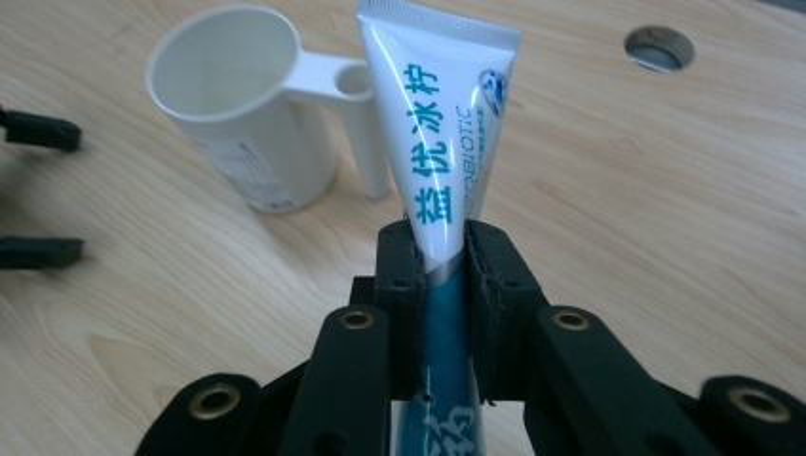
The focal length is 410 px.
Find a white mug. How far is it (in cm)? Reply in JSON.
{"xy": [242, 90], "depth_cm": 24.7}
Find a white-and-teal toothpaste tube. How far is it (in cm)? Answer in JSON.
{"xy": [426, 73], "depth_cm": 9.3}
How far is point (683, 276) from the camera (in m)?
0.233
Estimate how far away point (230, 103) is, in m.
0.248
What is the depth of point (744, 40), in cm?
30.9
